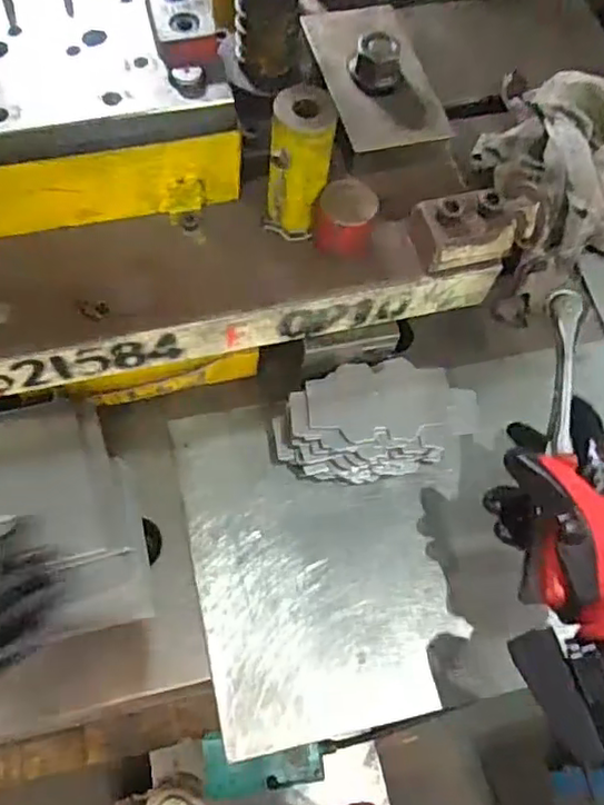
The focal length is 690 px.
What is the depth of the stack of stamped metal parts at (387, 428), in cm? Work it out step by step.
Edge pixels: (271, 436), (477, 410)
True size ≈ 16.4 cm
Size in pixels = √((477 - 271)² + (436 - 410)²) = 208 px
Distance from the camera = focal length · true size / size in pixels = 690 · 16.4 / 208 = 54.4 cm
